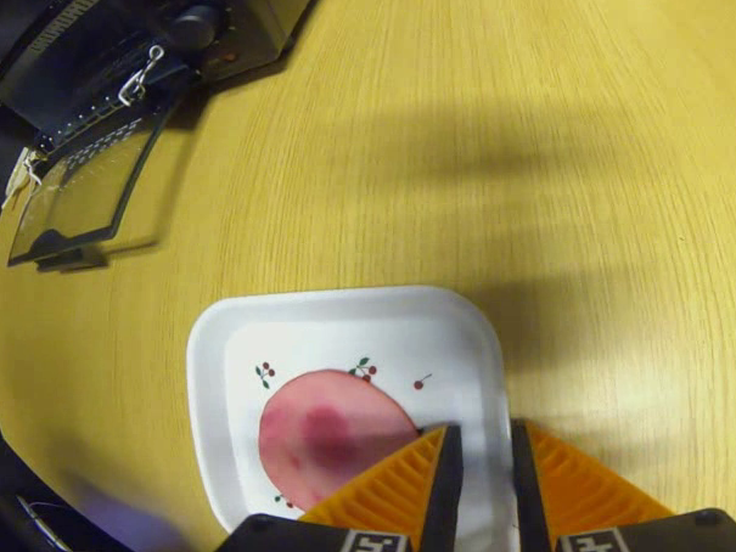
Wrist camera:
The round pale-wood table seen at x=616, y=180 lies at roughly 16.5 centimetres from the camera.
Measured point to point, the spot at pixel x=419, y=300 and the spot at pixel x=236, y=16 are 23.7 centimetres apart.
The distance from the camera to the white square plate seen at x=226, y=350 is 21.2 centimetres.
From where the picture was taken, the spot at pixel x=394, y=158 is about 20.9 centimetres away.
